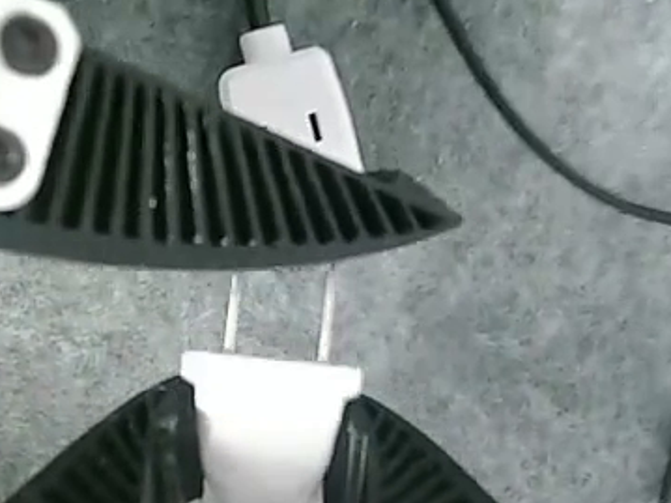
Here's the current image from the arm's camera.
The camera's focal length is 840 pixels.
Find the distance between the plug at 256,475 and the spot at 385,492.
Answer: about 2.4 centimetres
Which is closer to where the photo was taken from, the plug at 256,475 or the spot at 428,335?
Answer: the plug at 256,475
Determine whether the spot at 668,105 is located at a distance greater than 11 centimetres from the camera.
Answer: yes
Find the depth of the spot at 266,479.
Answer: about 11.9 centimetres
